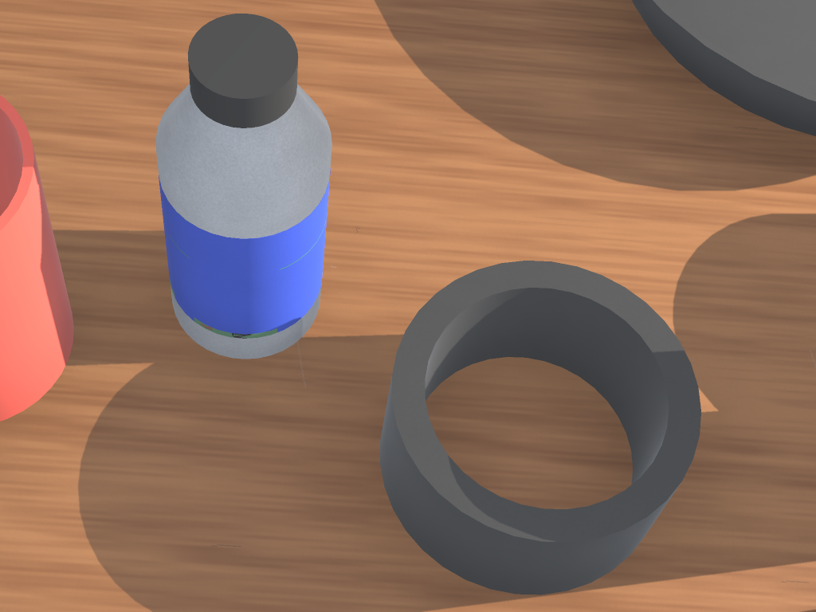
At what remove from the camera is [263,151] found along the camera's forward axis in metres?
0.39

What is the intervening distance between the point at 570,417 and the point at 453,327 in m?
0.06

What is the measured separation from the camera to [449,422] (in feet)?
1.56

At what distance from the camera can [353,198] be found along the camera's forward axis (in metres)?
0.52

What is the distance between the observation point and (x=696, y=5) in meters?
0.58

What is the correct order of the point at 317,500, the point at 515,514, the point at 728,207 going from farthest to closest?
the point at 728,207 > the point at 317,500 > the point at 515,514

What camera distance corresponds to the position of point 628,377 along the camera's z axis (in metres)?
0.46

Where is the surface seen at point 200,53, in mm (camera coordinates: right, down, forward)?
(-57, -69, 381)

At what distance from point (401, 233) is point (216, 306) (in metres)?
0.09

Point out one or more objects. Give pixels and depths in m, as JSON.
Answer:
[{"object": "bottle", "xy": [244, 190], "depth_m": 0.399}]

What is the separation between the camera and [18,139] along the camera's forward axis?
40.3cm

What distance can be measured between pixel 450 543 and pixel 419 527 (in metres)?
0.01

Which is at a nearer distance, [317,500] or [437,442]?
[437,442]

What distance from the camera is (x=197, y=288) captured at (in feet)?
1.47

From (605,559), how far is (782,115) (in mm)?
203

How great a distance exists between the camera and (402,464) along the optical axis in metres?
0.43

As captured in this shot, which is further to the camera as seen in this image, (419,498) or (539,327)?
(539,327)

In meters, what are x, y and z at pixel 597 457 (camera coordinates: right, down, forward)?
(0.064, 0.052, 0.474)
